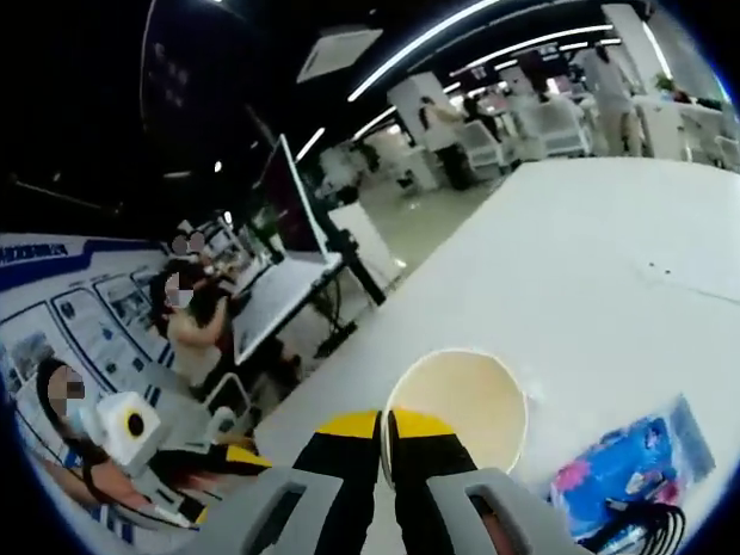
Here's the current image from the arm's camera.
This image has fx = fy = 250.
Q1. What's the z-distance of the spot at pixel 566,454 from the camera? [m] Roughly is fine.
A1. 0.14 m

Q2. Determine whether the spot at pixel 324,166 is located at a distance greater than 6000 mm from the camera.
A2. no

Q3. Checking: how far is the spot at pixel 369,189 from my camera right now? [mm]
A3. 4858 mm

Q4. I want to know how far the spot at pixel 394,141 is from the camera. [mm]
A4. 4375 mm

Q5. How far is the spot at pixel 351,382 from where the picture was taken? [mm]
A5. 392 mm

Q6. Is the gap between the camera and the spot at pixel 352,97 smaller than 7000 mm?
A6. yes

